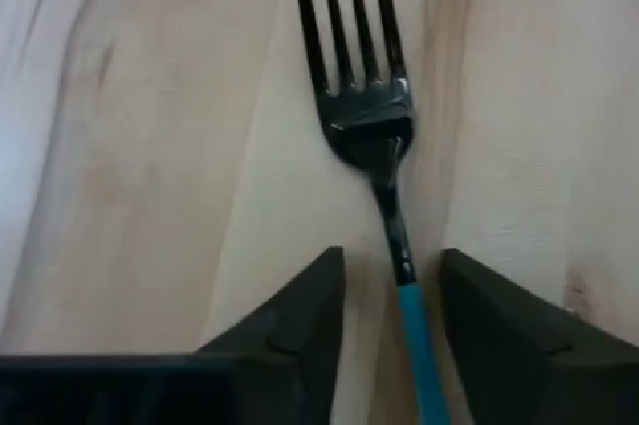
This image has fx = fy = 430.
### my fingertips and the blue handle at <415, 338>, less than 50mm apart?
yes

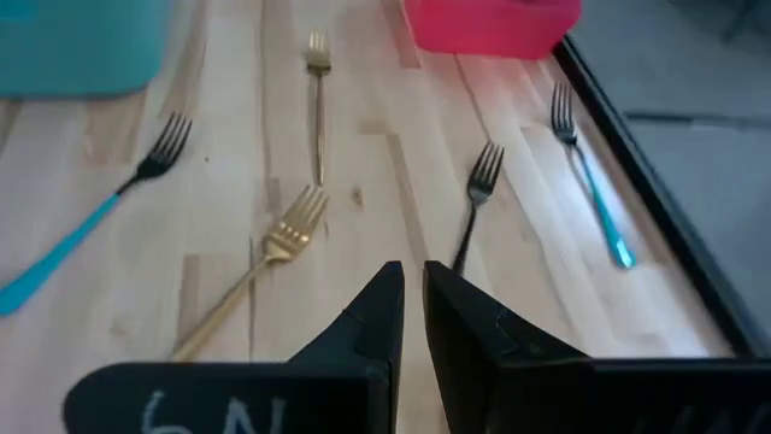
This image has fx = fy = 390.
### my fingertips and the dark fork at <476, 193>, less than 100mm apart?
no

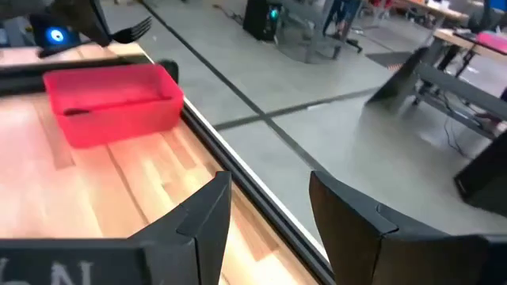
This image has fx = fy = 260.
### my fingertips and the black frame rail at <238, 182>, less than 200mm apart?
no

